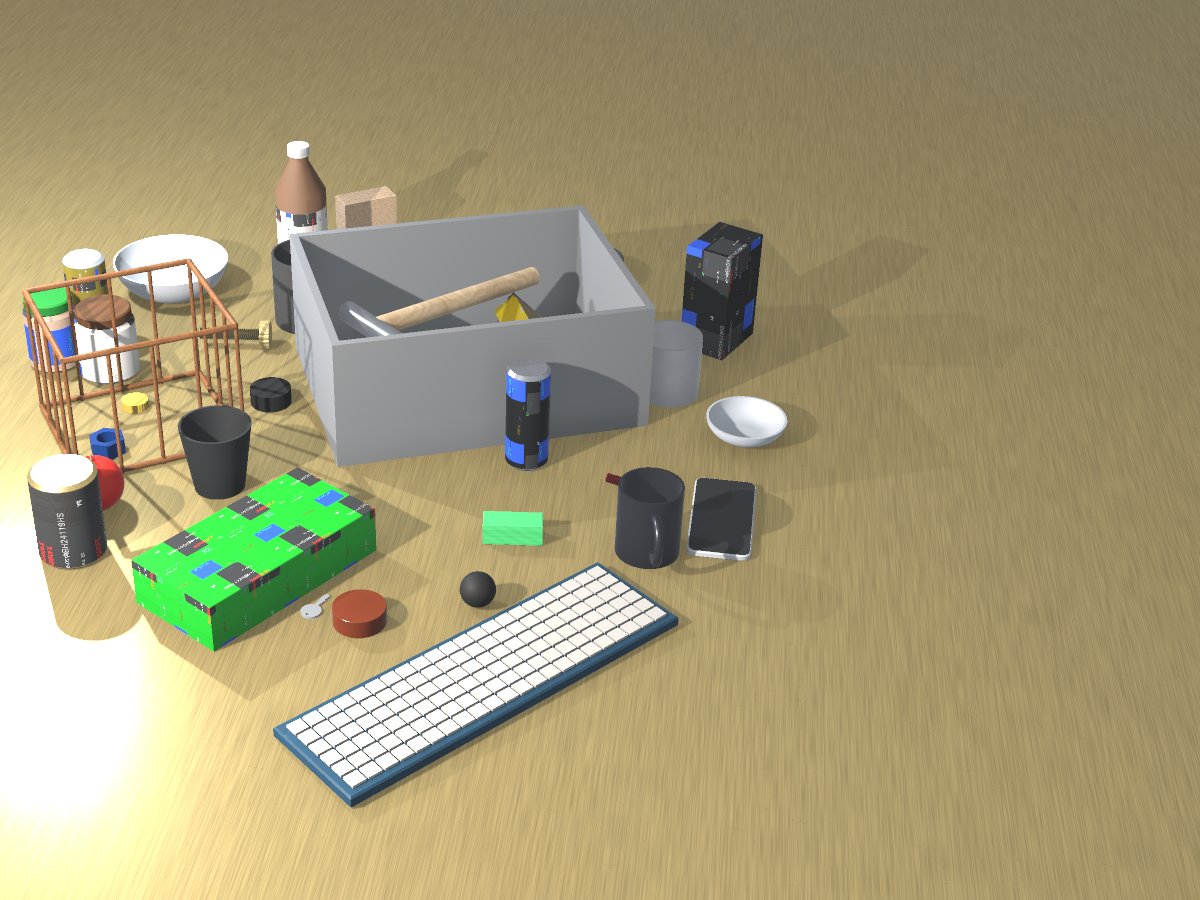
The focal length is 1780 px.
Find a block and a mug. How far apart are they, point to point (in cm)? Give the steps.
Block: pixel (512, 528), depth ≈ 203.5 cm
Mug: pixel (675, 364), depth ≈ 228.2 cm
Gap in the image plane ≈ 28.0 cm
Depth gap = 228.2 − 203.5 = 24.7 cm
Total distance = √(gap in the image plane² + depth gap²) = √(28.0² + 24.7²) = 37.3 cm
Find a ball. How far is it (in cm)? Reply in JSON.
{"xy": [477, 589], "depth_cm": 192.4}
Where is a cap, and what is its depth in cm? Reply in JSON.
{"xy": [135, 402], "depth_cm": 225.0}
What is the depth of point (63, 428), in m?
2.12
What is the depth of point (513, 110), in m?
3.13
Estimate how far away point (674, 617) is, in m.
1.93
